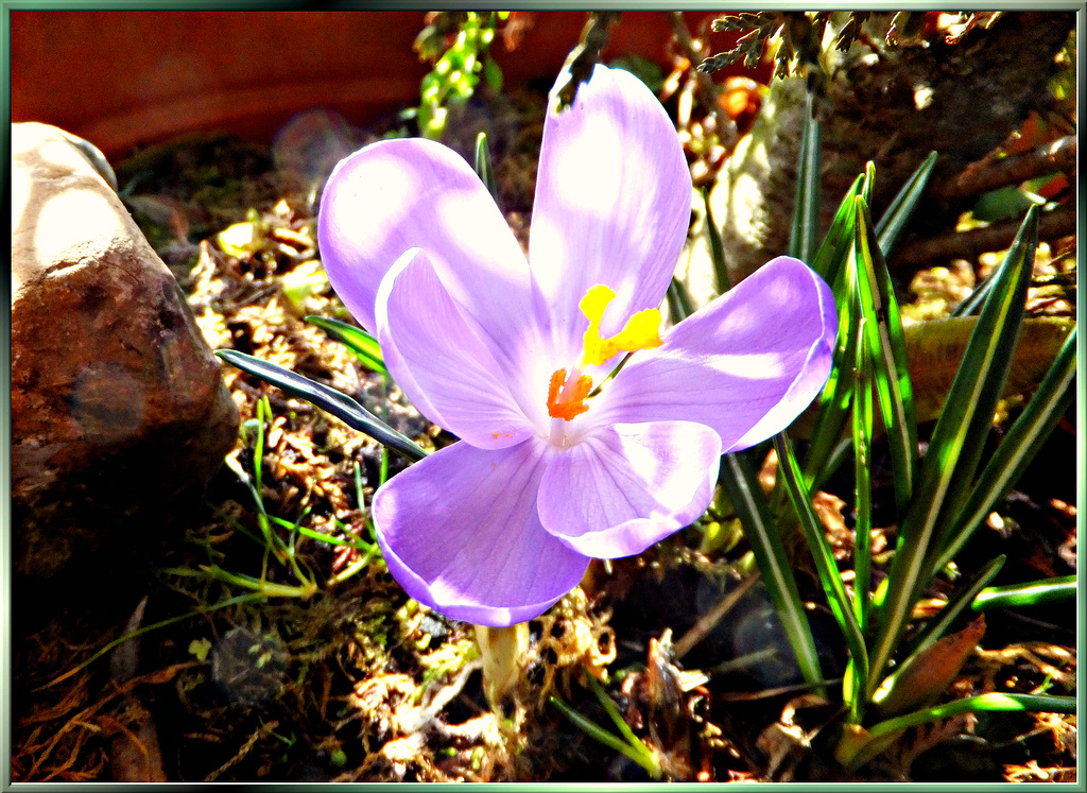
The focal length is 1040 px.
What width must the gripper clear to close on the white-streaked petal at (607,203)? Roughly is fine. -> Best guess: 21 millimetres.
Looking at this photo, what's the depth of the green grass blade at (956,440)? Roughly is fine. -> 141 millimetres.
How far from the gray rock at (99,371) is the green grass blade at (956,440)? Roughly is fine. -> I get 125 millimetres.
